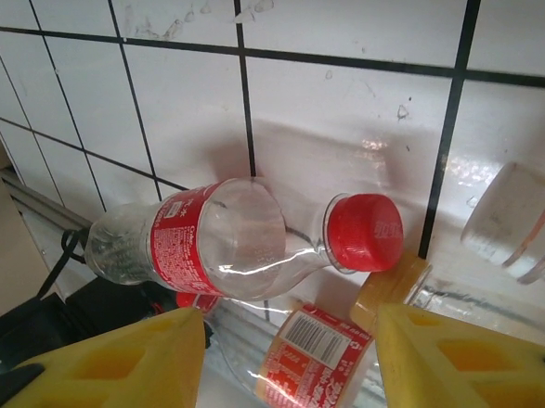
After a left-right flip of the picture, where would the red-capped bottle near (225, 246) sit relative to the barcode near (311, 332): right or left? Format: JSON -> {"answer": "right"}
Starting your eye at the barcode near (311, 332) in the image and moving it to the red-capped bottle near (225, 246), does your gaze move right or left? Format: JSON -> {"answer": "left"}
